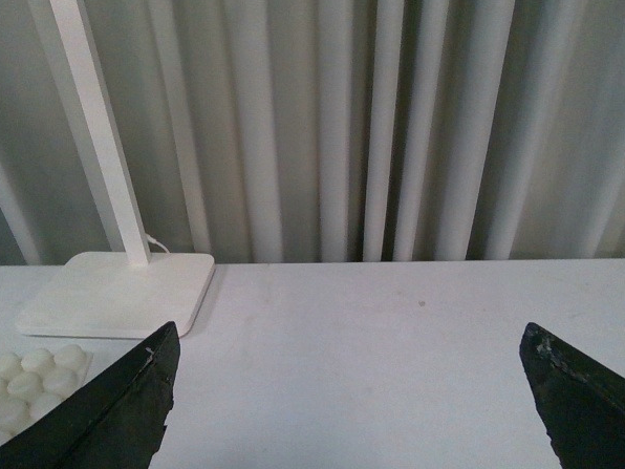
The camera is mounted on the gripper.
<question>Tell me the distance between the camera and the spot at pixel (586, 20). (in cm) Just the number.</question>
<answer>50.0</answer>
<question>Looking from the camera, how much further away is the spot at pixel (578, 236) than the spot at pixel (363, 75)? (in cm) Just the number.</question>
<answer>10.2</answer>
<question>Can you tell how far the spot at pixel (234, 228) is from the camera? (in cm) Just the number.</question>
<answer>65.4</answer>
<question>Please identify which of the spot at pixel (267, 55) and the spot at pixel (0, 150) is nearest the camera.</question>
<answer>spot at pixel (267, 55)</answer>
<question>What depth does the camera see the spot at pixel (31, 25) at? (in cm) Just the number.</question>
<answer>50.3</answer>
